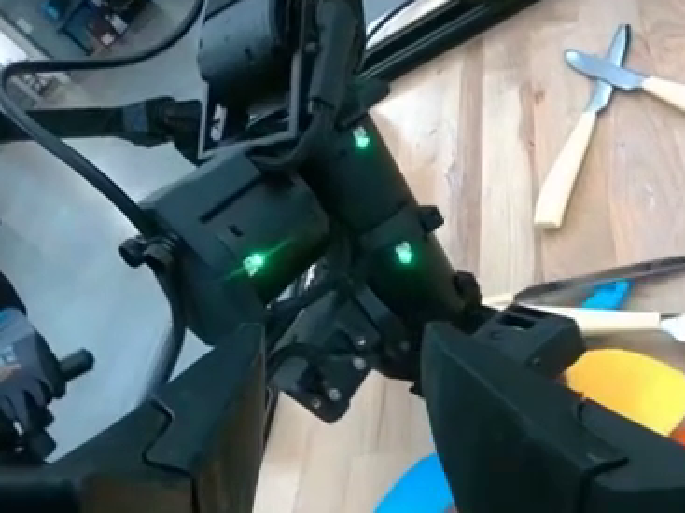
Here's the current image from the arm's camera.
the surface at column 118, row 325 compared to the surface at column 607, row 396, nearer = The surface at column 607, row 396
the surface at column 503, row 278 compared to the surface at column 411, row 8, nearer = The surface at column 503, row 278
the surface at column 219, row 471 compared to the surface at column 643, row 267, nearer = The surface at column 219, row 471
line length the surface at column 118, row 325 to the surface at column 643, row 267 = 127.8 inches
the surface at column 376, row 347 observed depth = 11.4 inches
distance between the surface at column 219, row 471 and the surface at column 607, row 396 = 11.9 inches
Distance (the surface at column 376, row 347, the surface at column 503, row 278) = 7.9 inches
